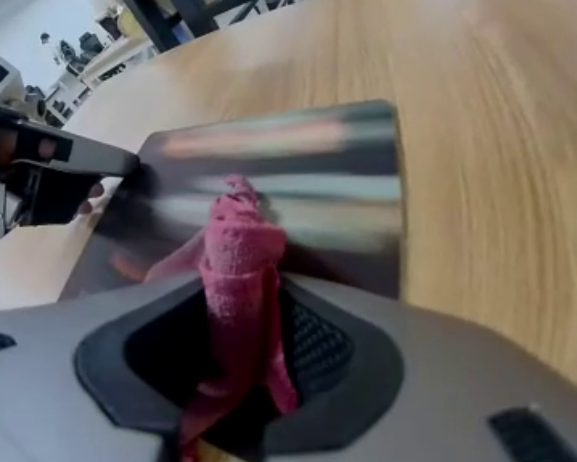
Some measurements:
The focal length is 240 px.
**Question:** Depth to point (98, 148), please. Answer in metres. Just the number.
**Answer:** 0.155

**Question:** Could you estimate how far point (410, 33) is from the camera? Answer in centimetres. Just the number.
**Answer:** 16.4

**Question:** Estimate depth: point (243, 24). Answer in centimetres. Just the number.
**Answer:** 29.1

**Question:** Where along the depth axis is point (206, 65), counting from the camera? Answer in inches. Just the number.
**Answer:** 10.4

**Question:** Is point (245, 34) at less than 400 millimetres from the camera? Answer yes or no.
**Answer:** Yes

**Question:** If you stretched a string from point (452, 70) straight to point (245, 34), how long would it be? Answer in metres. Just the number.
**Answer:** 0.285

